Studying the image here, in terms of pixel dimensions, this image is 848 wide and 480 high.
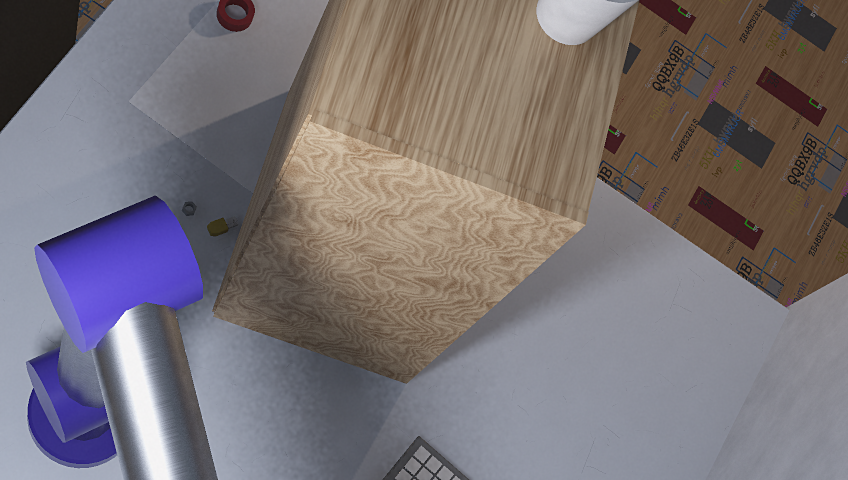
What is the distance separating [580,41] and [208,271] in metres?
0.671

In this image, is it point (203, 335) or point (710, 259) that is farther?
point (710, 259)

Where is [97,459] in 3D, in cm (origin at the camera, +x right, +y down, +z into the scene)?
(-37.7, 25.3, 163.8)

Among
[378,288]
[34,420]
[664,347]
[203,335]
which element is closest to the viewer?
[378,288]

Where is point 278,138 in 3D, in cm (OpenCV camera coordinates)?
(-17.0, -11.9, 166.0)

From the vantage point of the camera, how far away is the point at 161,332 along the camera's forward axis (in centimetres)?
114.3

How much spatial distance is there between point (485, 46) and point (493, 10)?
39mm

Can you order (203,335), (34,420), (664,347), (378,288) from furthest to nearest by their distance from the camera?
1. (664,347)
2. (203,335)
3. (34,420)
4. (378,288)

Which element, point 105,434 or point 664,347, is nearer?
point 105,434

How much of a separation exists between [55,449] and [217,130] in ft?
1.532

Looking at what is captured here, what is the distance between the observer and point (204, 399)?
1.729m

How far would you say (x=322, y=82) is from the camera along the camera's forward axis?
48.33 inches

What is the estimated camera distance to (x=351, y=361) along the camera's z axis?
178.1 cm

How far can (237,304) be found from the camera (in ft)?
5.571

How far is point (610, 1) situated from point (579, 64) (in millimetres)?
108

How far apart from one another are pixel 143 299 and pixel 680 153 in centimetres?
191.2

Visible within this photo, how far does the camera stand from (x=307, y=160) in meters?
1.283

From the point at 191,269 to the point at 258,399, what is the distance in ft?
2.043

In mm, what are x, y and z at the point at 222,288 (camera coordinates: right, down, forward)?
(-240, 58, 1694)

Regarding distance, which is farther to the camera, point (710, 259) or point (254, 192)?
point (710, 259)

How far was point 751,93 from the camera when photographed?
2979 mm

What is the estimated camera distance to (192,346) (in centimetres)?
174.6

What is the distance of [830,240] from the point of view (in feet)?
9.559
